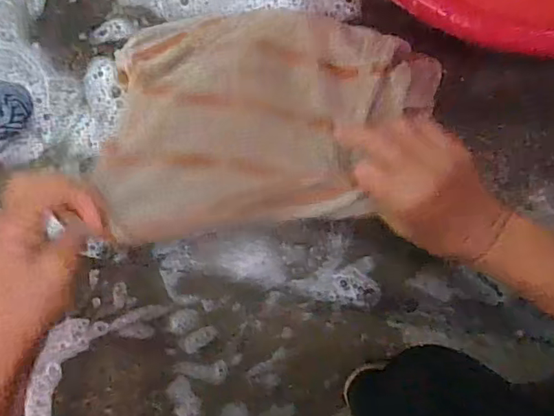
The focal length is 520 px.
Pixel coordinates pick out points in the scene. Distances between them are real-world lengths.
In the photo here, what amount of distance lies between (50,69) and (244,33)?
0.646 feet

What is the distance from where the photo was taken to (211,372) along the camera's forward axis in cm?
65.1

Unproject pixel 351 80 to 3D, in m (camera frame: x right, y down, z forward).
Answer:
(0.066, -0.113, 0.460)

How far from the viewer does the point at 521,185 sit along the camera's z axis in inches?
19.60

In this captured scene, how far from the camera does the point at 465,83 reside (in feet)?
1.605

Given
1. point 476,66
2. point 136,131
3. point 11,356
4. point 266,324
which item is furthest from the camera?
point 266,324

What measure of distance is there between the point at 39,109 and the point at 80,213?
0.662 feet

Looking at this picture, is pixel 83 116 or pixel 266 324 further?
pixel 266 324

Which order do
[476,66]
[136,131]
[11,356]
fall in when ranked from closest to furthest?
[11,356] → [136,131] → [476,66]

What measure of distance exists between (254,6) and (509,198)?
0.306 meters

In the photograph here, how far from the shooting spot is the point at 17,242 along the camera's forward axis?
33.5 cm

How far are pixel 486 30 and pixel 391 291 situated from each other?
9.77 inches

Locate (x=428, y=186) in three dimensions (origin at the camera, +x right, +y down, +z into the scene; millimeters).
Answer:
(107, -15, 368)

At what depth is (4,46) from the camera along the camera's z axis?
1.678 ft

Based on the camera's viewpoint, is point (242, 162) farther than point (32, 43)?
No

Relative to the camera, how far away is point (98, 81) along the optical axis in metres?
0.509

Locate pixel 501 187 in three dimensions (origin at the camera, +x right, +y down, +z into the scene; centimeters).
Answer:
(21.5, -2.0, 49.6)

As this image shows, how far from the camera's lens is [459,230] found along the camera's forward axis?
15.04 inches

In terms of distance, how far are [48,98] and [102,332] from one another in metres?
0.305

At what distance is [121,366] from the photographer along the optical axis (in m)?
0.662

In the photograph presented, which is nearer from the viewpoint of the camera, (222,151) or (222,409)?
(222,151)

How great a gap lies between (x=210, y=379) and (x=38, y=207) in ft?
1.252

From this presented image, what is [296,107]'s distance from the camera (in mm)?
455
